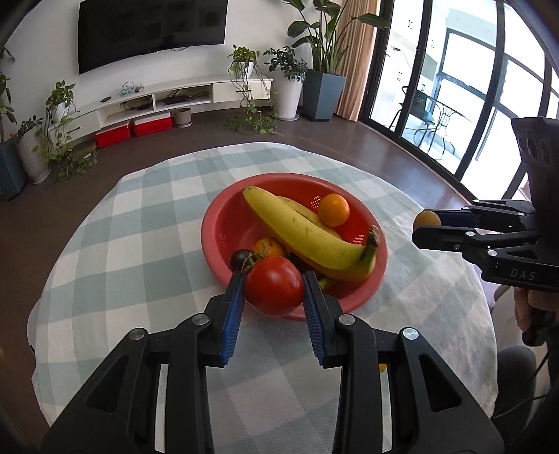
Q1. Give me the range from the camera to the red bowl near (213,223). [cm] Format: JSON
A1. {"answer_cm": 22.9}

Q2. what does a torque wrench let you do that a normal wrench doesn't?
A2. it lets you tighten a bolt to a specific torque.

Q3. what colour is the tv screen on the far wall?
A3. black

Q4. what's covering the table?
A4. a pale checked tablecloth

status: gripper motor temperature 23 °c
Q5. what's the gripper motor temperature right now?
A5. 23 °c

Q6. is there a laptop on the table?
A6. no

Q7. Kindly provide the distance between the red tomato near (274,285) and the red bowl near (213,223). [cm] Format: JSON
A7. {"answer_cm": 14.2}

